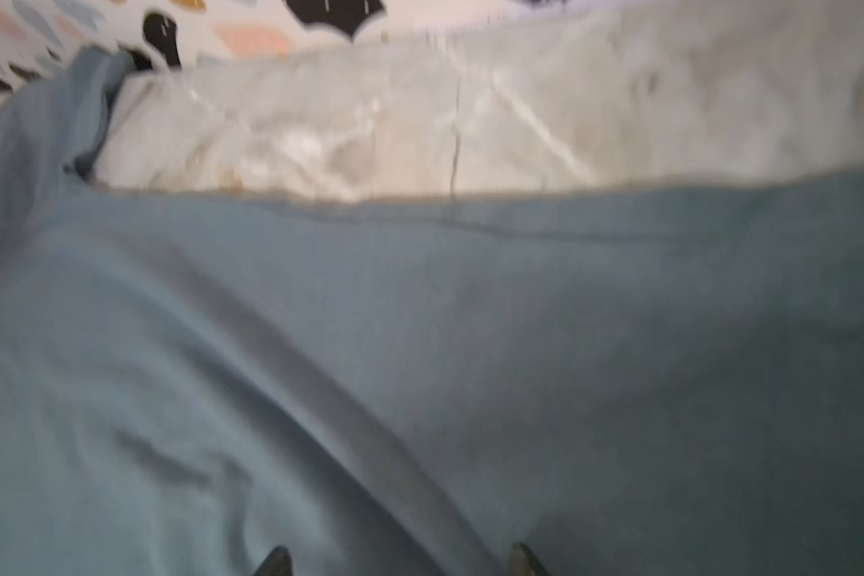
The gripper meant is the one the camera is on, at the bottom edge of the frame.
Distance from the claw tips to the grey cloth at (x=644, y=382) is estimated at three inches.
